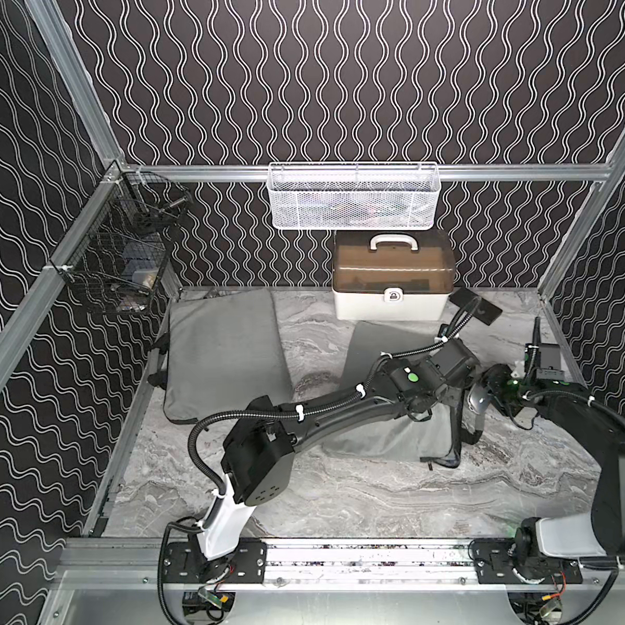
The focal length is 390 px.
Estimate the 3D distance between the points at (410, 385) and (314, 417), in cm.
16.0
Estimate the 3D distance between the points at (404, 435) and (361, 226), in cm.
49.0
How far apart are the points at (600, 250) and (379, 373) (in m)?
0.80
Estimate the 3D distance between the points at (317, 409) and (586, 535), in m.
0.41
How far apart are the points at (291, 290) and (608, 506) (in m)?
0.98
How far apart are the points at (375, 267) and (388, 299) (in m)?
0.09
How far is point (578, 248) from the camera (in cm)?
110.8
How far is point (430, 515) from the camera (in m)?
0.82
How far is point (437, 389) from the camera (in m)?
0.63
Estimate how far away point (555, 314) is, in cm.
122.8
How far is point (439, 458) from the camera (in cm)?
80.0
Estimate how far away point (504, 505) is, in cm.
82.8
